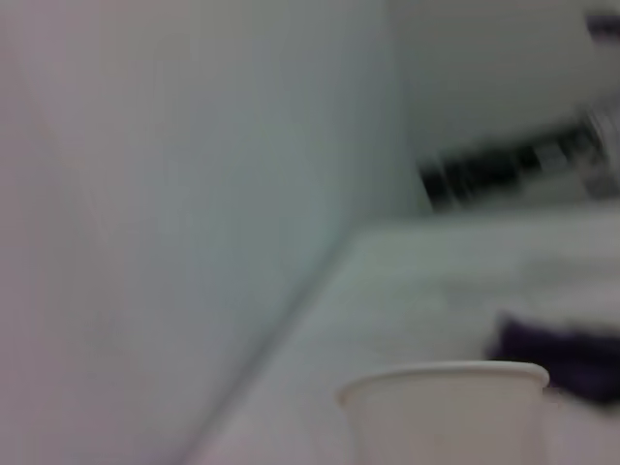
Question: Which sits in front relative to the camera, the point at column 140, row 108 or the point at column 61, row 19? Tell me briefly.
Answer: Going with the point at column 61, row 19.

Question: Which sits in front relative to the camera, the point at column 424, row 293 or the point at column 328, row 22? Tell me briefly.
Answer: Going with the point at column 424, row 293.

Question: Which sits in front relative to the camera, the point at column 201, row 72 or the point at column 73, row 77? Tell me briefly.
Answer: Going with the point at column 73, row 77.

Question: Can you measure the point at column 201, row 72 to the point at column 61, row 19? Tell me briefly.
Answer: Around 16.4cm.

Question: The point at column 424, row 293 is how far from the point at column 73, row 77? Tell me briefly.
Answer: 39.8cm

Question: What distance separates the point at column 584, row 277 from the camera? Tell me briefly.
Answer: About 58.8cm from the camera.

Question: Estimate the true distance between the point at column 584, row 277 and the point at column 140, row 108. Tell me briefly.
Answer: Roughly 44.8cm.

